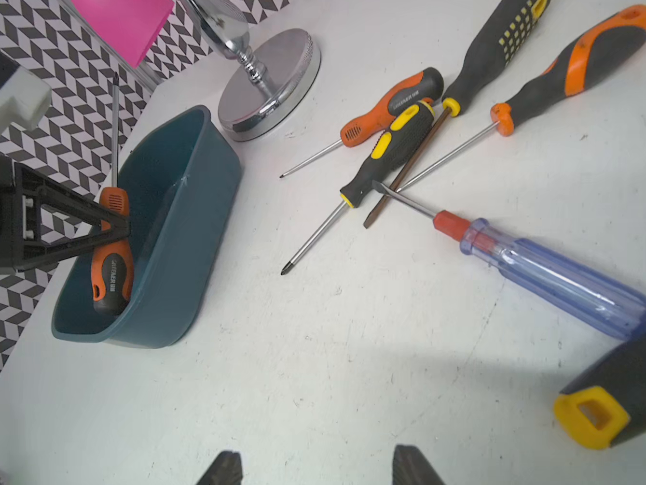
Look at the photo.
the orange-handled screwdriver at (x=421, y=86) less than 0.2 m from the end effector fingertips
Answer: No
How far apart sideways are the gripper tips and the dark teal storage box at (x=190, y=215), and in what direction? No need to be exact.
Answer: 9 cm to the left, more or less.
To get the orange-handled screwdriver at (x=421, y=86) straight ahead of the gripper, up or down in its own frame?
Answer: To aim directly at the orange-handled screwdriver at (x=421, y=86), the end effector must shift, in its own frame, up.
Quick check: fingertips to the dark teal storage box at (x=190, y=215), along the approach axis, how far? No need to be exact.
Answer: The dark teal storage box at (x=190, y=215) is 21 cm ahead.
